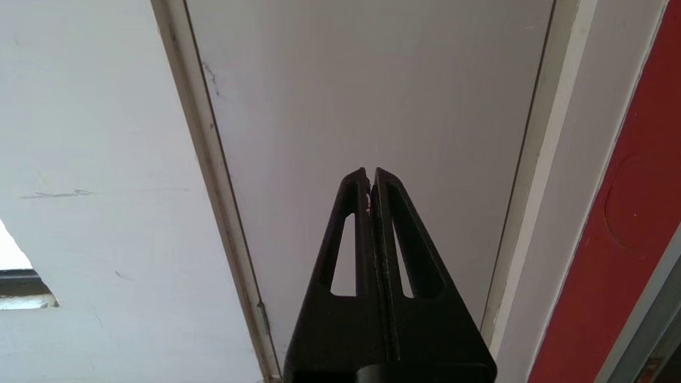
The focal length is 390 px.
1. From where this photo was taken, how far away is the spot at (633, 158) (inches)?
21.9
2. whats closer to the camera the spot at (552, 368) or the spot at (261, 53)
spot at (261, 53)
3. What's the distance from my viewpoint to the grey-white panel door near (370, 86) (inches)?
23.6
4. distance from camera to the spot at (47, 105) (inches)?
23.1
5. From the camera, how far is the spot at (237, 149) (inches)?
26.1
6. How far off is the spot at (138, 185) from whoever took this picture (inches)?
26.2
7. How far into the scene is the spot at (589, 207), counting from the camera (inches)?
26.0
